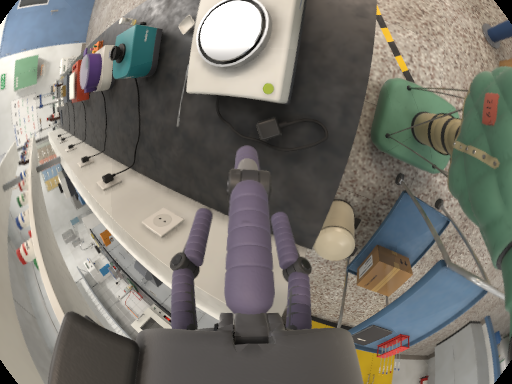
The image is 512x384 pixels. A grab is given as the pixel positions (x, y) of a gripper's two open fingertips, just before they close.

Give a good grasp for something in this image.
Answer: [[272, 113], [277, 152]]

